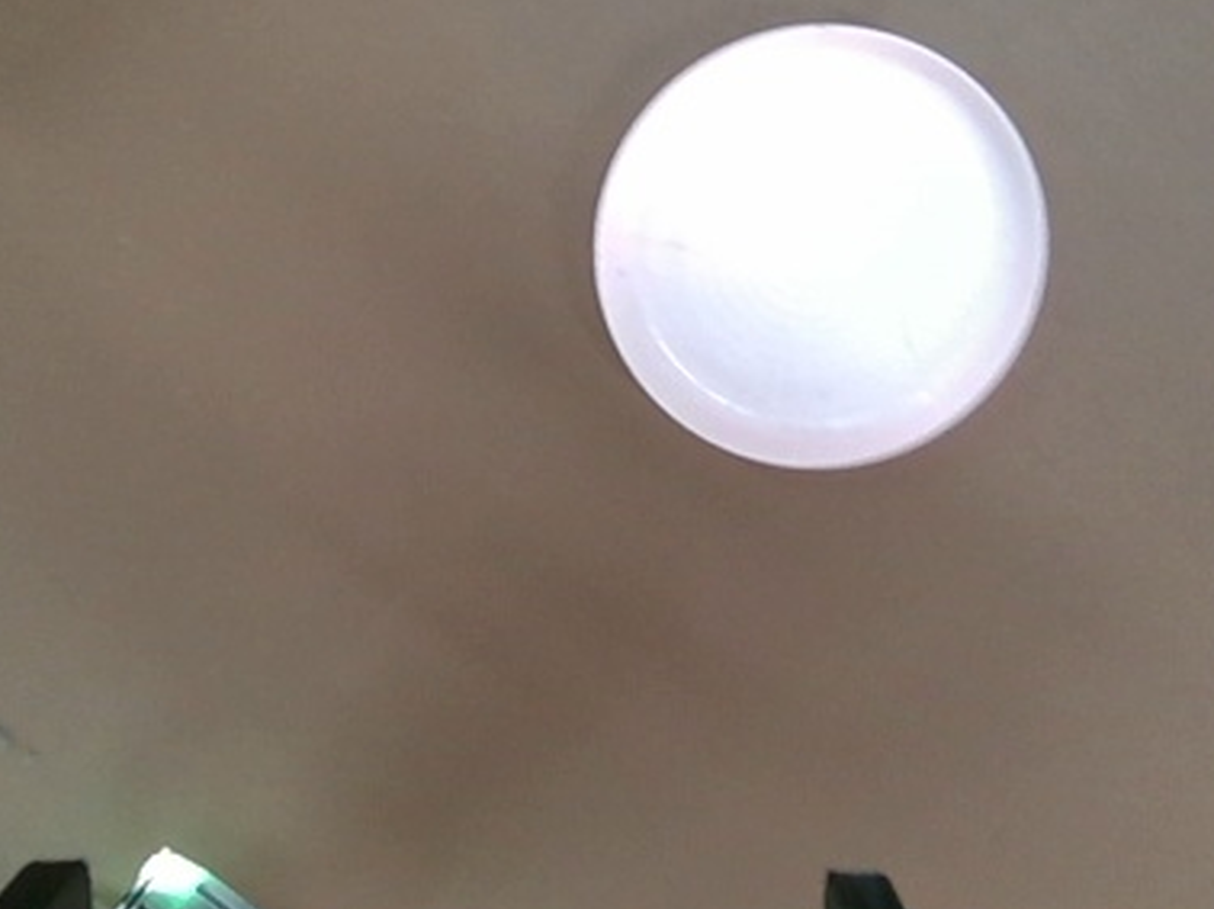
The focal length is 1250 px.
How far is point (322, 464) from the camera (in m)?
0.61
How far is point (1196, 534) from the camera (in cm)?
54.0
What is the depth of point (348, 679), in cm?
64.5
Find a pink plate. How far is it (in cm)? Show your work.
Pixel: (820, 248)
Edges: (595, 248), (1048, 248)
Apparent size = 1048 − 595 = 453 px
Real size ≈ 18.8 cm
Distance = focal length × real size / apparent size = 1250 × 18.8 / 453 = 51.9 cm
